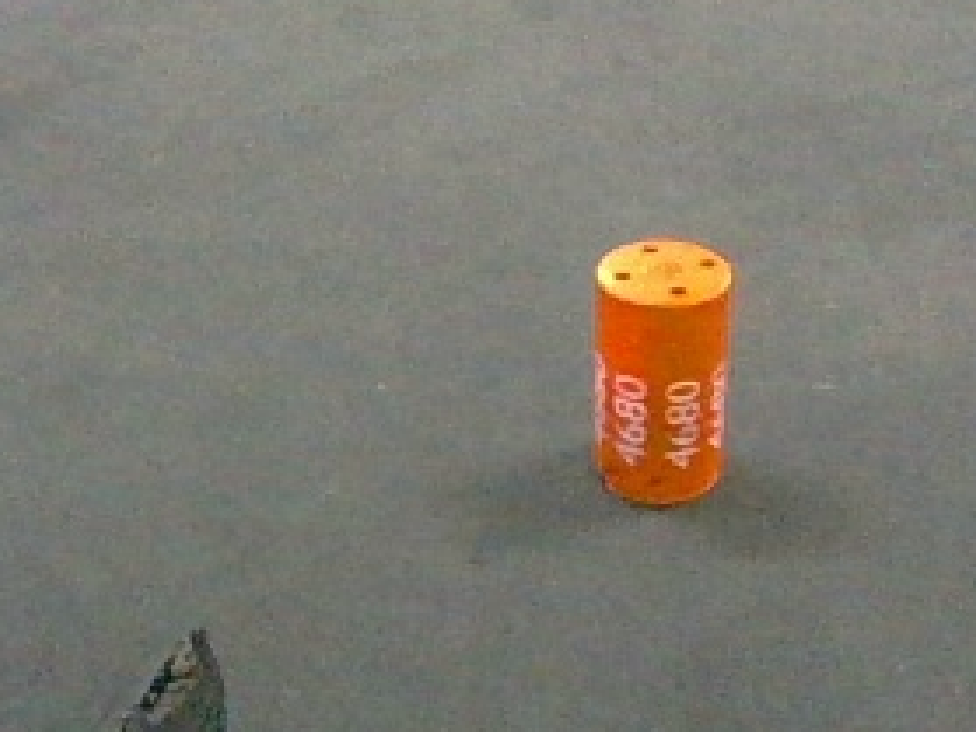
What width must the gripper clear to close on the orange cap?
About 4.4 centimeters
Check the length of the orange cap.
About 9.1 centimeters
